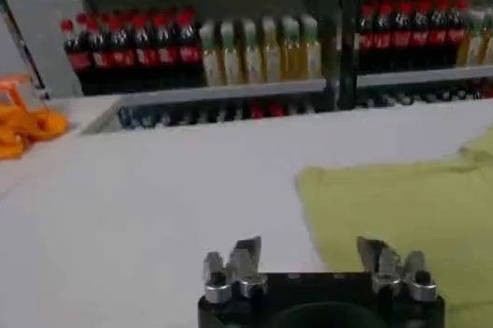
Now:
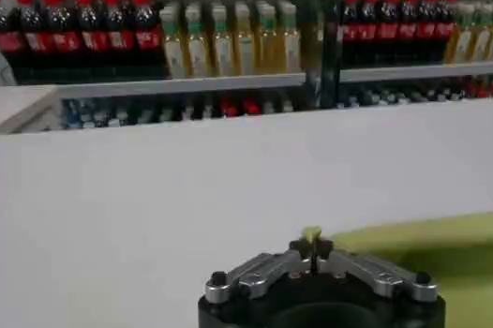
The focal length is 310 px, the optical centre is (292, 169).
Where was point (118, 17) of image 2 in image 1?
[165, 36]
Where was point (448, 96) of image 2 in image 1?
[462, 97]
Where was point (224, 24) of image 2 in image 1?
[254, 39]
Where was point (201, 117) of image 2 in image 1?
[232, 119]
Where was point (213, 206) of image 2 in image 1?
[253, 182]
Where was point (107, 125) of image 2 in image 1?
[154, 127]
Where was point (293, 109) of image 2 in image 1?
[315, 111]
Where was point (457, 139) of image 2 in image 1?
[449, 133]
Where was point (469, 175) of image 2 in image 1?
[451, 160]
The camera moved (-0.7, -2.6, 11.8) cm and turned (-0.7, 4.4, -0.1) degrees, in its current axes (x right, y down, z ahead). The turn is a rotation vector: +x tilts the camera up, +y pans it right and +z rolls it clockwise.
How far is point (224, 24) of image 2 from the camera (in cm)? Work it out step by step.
In image 1: (254, 39)
Lens distortion: small
Corrected for the turn = (254, 39) rotated by (0.7, -4.4, 0.1) degrees = (230, 33)
Parallax in y = 33 − 24 = 9 px, too small to triangulate
Depth by eye ≈ 94.1 cm
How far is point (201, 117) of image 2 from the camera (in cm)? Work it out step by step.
In image 1: (232, 119)
Lens distortion: small
Corrected for the turn = (232, 119) rotated by (0.7, -4.4, 0.1) degrees = (207, 114)
Parallax in x = 207 − 201 = 6 px, too small to triangulate
Depth by eye ≈ 109.7 cm
